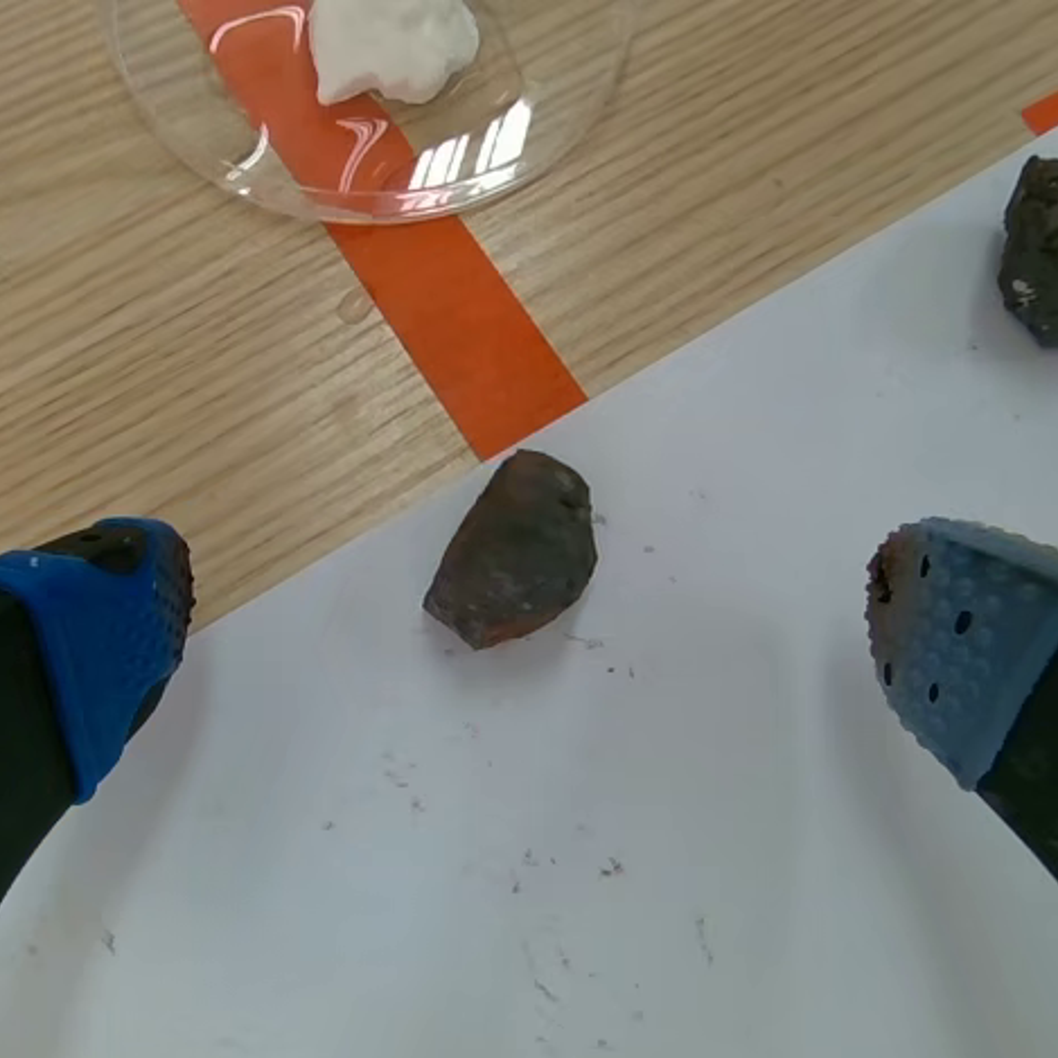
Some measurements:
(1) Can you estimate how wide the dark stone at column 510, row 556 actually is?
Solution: ~1.9 cm
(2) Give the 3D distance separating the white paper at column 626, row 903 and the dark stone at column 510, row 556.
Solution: ~5.1 cm
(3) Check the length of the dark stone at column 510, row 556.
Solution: ~2.7 cm
